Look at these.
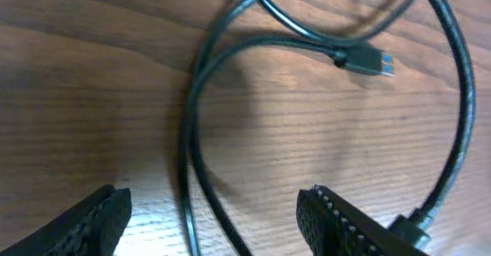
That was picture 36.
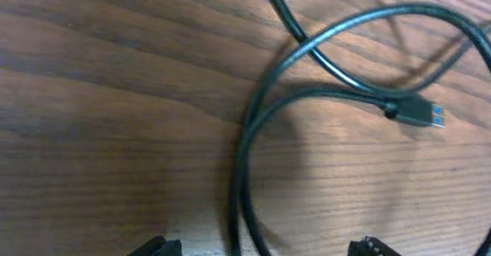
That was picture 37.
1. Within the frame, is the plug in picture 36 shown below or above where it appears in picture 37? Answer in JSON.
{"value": "above"}
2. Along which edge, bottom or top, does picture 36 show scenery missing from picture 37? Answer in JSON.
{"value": "bottom"}
